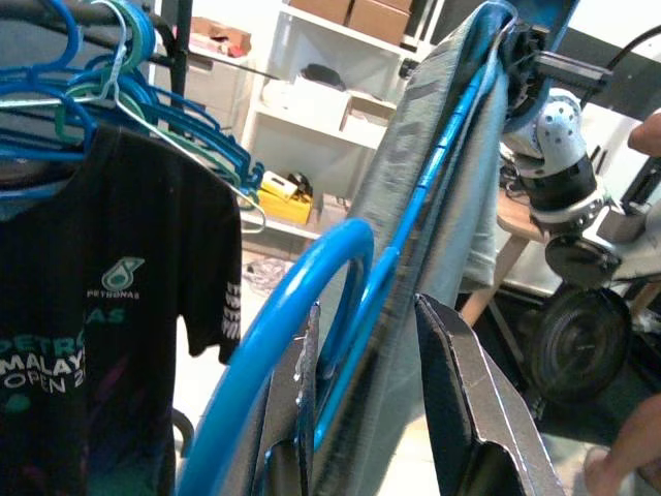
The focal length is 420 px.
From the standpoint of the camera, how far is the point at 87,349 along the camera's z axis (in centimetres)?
49.5

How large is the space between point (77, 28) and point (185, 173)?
0.512 ft

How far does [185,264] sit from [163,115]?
17.8 cm

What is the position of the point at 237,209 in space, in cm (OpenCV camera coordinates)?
(-11.1, -4.5, 48.5)

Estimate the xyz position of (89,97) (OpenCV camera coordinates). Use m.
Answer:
(-0.218, -0.134, 0.370)

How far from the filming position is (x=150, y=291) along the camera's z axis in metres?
0.495

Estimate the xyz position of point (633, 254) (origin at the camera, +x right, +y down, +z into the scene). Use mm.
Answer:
(250, 6, 344)

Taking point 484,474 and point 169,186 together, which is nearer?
point 484,474

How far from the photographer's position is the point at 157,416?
0.602 metres

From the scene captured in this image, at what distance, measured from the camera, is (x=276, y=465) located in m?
0.065

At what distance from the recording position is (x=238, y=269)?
1.748 feet

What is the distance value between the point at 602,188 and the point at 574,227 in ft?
0.133

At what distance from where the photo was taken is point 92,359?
0.506 meters

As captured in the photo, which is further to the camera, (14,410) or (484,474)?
(14,410)

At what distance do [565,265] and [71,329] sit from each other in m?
0.498

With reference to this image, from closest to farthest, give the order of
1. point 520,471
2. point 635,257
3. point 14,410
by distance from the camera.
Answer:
point 520,471 < point 635,257 < point 14,410

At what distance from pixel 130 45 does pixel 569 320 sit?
1.103 meters

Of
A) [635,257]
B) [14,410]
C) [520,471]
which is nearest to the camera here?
[520,471]

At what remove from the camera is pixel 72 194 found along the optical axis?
0.353 meters

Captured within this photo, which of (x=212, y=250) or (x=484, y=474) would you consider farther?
(x=212, y=250)

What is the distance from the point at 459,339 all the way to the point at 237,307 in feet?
1.672

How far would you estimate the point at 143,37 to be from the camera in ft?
1.209

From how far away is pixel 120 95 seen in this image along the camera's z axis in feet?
1.272
